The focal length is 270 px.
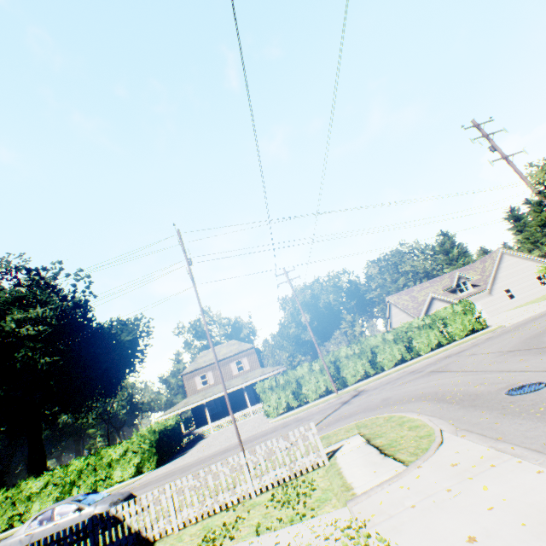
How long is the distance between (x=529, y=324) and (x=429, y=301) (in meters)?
17.8

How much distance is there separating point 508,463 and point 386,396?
10.3m

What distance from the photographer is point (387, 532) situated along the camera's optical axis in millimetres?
4691

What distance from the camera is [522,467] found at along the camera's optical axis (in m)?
4.92

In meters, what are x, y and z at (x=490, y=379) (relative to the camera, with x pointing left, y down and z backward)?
(-8.48, 4.13, -10.62)

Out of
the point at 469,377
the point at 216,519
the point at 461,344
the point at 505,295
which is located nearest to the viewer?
the point at 216,519

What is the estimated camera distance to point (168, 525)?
8359 millimetres

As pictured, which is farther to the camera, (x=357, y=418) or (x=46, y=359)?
(x=46, y=359)

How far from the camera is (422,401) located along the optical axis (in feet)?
36.9

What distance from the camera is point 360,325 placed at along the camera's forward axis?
47.9 metres

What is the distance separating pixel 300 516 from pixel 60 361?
4856 cm

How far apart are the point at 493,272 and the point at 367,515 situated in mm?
42723

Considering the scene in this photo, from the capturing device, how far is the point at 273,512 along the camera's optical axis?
6.96 meters

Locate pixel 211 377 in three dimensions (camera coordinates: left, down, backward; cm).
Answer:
(828, 1400, -3656)

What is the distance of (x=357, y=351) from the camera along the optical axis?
24938 millimetres

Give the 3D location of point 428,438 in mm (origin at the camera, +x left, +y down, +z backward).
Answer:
(-4235, 4513, -7426)

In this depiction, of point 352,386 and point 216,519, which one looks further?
point 352,386

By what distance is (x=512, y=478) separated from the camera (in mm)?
4742

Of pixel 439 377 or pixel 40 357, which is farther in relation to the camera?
pixel 40 357

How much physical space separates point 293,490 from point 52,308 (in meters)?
53.9

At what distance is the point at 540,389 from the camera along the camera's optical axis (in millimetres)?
7895

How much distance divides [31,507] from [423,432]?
3066cm

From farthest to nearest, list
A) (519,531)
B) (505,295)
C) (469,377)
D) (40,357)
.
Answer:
1. (40,357)
2. (505,295)
3. (469,377)
4. (519,531)
